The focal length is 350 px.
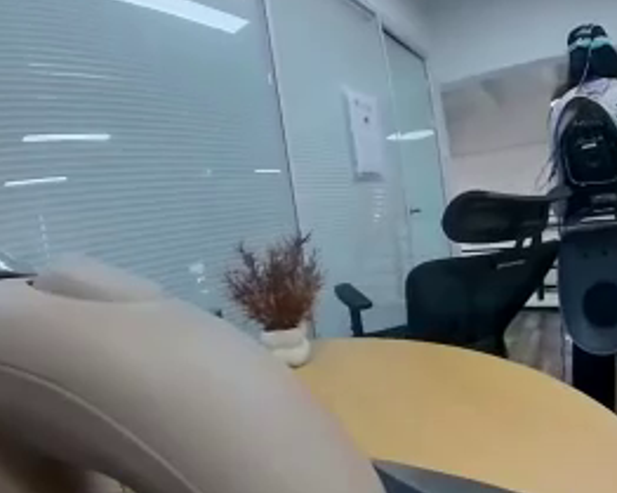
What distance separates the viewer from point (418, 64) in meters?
2.750

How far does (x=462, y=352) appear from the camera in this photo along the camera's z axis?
618 millimetres

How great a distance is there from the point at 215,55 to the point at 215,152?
0.359 m

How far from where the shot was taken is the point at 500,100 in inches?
111.28

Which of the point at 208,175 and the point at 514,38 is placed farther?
the point at 514,38

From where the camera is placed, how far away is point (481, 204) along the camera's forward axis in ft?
2.469

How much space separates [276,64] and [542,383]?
55.88 inches

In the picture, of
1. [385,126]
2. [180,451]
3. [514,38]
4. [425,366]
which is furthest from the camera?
[514,38]

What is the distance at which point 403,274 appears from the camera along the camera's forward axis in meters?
2.150

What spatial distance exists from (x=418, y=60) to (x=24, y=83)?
9.315 ft

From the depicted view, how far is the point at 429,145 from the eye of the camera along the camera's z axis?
2719 millimetres

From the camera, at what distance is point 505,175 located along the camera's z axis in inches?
115.70

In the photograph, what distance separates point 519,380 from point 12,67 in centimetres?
122.5

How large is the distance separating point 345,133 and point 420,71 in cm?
153.8

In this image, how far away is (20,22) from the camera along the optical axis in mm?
678

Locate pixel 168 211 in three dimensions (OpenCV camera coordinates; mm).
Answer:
(-401, -106, 987)

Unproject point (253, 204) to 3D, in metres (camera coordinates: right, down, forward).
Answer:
(-0.194, -0.150, 1.242)

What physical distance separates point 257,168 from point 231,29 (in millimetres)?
541

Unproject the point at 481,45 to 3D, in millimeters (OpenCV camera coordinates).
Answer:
(1429, -1701, 2644)

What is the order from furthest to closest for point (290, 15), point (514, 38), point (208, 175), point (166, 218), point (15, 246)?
1. point (514, 38)
2. point (290, 15)
3. point (208, 175)
4. point (166, 218)
5. point (15, 246)

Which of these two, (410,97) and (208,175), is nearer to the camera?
(208,175)

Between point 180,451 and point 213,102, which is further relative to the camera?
point 213,102

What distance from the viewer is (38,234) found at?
2.344 feet
